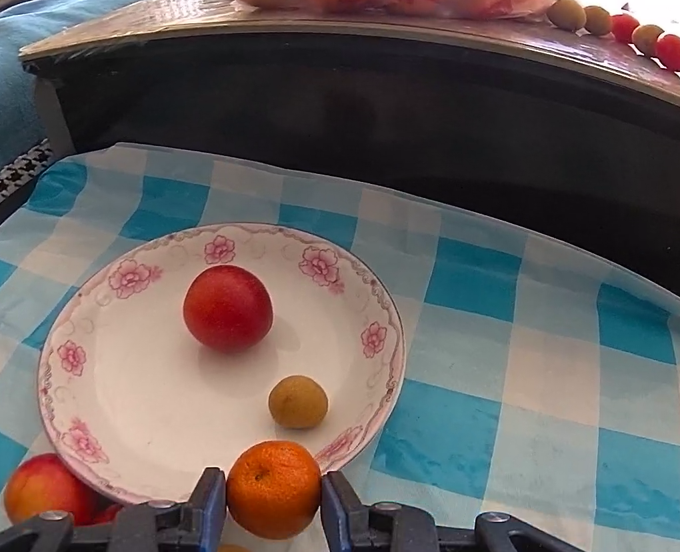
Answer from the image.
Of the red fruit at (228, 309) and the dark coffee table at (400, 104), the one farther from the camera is the dark coffee table.
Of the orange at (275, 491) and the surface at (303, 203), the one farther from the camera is the surface at (303, 203).
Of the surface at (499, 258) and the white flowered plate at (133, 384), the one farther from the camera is the surface at (499, 258).
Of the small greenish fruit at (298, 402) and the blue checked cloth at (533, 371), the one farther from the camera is the blue checked cloth.
